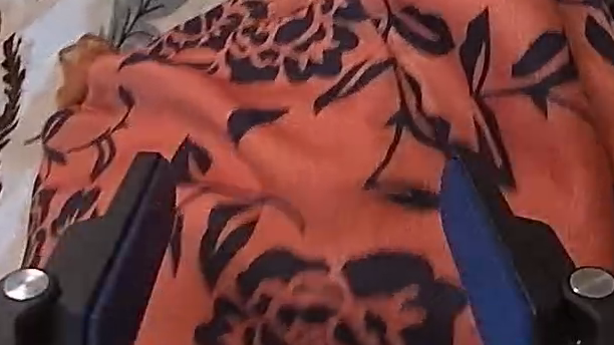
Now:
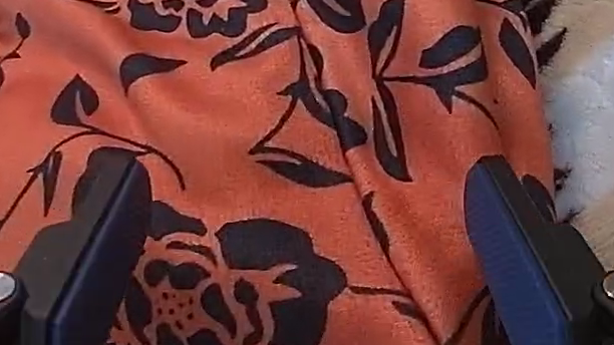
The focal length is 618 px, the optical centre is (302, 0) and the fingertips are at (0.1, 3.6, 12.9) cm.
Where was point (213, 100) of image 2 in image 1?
[321, 143]
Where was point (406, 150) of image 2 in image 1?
[512, 163]
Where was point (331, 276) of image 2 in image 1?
[453, 296]
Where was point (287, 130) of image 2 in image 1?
[396, 161]
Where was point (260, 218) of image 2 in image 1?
[380, 250]
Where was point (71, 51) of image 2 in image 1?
[177, 115]
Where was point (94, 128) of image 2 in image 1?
[210, 186]
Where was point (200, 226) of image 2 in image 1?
[323, 266]
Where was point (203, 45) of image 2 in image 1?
[303, 90]
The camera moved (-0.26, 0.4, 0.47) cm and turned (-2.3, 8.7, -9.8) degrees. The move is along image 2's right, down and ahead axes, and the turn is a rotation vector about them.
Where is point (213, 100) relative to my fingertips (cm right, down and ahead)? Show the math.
In image 1: (321, 143)
Lens distortion: too large to triangulate
Depth by eye ≈ 16.2 cm
Right of the camera = (x - centre x) · depth / focal length = (213 - 302) · 16.2 / 618 = -2.3 cm
Down from the camera = (y - centre y) · depth / focal length = (100 - 0) · 16.2 / 618 = 2.6 cm
From the fingertips = (right, down, depth) - fingertips = (-2.3, 2.6, 16.2) - (0.1, 3.6, 12.9) = (-2.4, -1.0, 3.3) cm
Between the fingers? no
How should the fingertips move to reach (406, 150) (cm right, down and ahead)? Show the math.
In image 1: (512, 163)
Lens distortion: too large to triangulate
Depth by eye ≈ 13.7 cm
Right of the camera = (x - centre x) · depth / focal length = (406 - 302) · 13.7 / 618 = 2.3 cm
Down from the camera = (y - centre y) · depth / focal length = (150 - 0) · 13.7 / 618 = 3.3 cm
From the fingertips = (right, down, depth) - fingertips = (2.3, 3.3, 13.7) - (0.1, 3.6, 12.9) = (2.2, -0.3, 0.8) cm
Between the fingers? maybe
